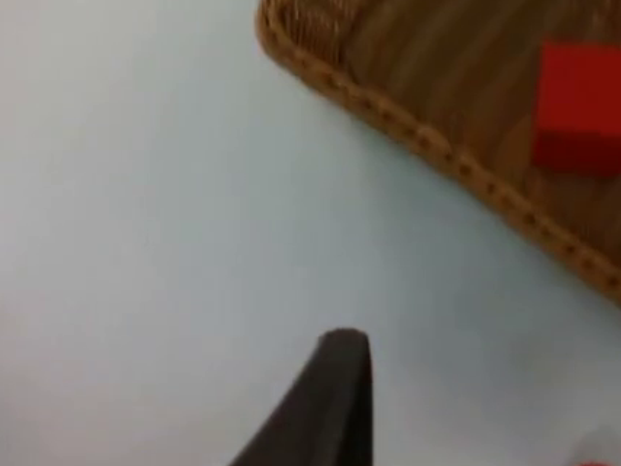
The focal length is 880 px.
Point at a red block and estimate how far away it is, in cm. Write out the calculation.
Location: (588, 83)
Edges: (580, 173), (591, 45)
Size in the image = √((591 − 580)² + (173 − 45)²) = 128 px
Real size ≈ 7.0 cm
Distance from the camera = focal length × real size ÷ size in the image = 880 × 7.0 ÷ 128 = 48.1 cm
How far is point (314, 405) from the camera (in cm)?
9.3
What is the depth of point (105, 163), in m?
0.514
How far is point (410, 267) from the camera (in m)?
0.485
